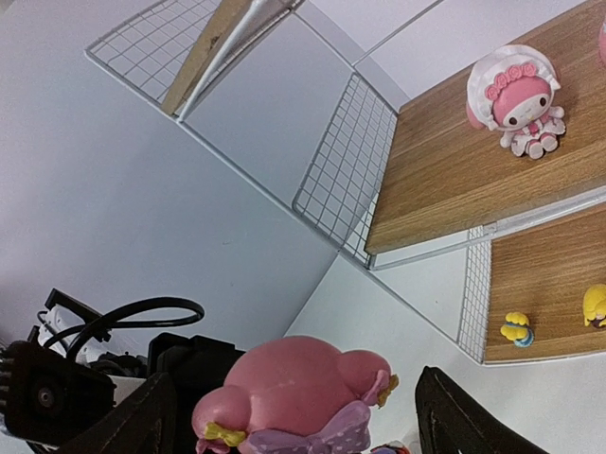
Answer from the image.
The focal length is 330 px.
- Does the toy have to move farther from or closer to the camera to get to the pink-white figurine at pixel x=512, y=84?
- farther
- To put the toy where the pink-white figurine is, should it go right or left in the photo?
- right
- Direction in the image for moving the pink-white figurine to the toy? Answer up or down.
- down
